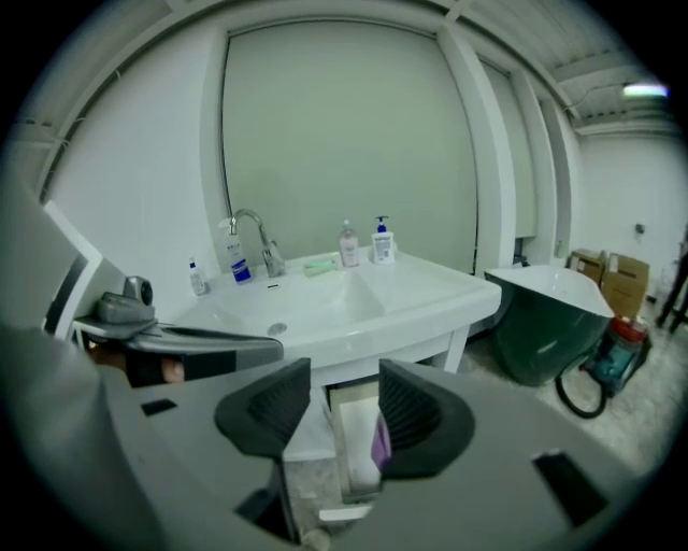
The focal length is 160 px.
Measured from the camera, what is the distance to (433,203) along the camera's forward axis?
0.867 m

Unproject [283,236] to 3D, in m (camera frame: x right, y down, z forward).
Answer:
(-0.320, -0.214, 0.782)

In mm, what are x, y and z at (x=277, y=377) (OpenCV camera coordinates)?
(-37, 54, 77)

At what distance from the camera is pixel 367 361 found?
26.7cm

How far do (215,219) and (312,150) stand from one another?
1.840ft

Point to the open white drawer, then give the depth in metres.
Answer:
(357, 428), 0.287 metres

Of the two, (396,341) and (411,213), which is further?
(411,213)

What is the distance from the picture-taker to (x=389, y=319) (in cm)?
21.9

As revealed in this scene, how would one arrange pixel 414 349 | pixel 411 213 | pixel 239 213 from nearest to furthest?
pixel 414 349, pixel 239 213, pixel 411 213

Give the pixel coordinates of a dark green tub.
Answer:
(548,323)

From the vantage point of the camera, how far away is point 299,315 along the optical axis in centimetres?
53.3

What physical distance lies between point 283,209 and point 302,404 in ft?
2.704

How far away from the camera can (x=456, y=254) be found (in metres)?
1.017

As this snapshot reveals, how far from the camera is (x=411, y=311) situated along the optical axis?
226 millimetres

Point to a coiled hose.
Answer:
(582, 412)

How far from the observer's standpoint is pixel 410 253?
0.945 meters

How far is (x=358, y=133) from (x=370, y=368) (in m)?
0.996

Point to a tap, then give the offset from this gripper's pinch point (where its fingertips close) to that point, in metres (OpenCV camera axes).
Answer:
(273, 259), offset (-0.247, -0.117, 0.433)

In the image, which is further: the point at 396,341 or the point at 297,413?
the point at 396,341

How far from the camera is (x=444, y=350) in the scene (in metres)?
0.299

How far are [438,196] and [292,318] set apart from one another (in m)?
1.035
